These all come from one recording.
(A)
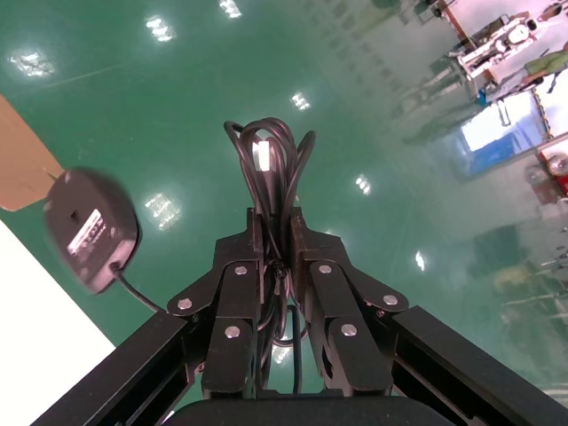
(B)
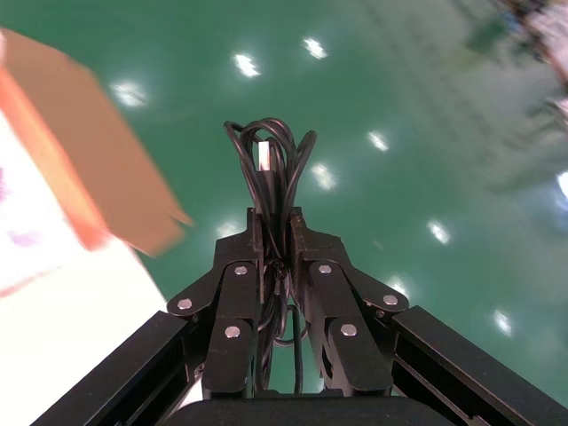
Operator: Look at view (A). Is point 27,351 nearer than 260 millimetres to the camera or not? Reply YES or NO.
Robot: NO
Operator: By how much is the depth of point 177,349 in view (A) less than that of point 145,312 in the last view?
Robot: 366 millimetres
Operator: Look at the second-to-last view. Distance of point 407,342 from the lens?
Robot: 94 millimetres
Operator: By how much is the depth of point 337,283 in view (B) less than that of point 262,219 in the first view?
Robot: 40 millimetres
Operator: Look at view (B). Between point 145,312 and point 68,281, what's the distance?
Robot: 96 millimetres
